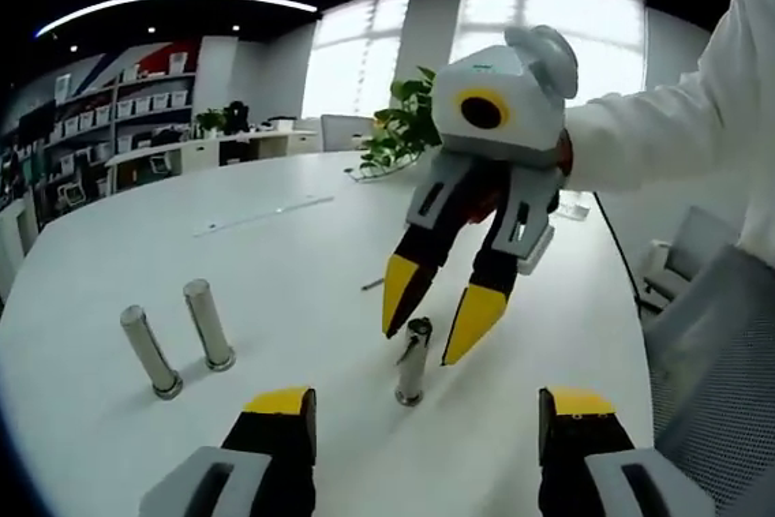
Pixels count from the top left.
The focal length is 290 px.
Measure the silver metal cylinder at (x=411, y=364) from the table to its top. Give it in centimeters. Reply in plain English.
It stands 6.5 centimetres high.
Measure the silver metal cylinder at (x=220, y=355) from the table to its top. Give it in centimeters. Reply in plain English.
Its top is 6.5 centimetres up.
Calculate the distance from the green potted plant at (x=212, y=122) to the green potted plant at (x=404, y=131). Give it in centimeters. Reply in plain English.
Roughly 299.9 centimetres in a straight line.
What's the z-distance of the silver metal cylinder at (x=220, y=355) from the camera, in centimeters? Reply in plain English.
Depth: 16.0 centimetres.
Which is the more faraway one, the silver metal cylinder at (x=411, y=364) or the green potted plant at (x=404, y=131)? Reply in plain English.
Farther: the green potted plant
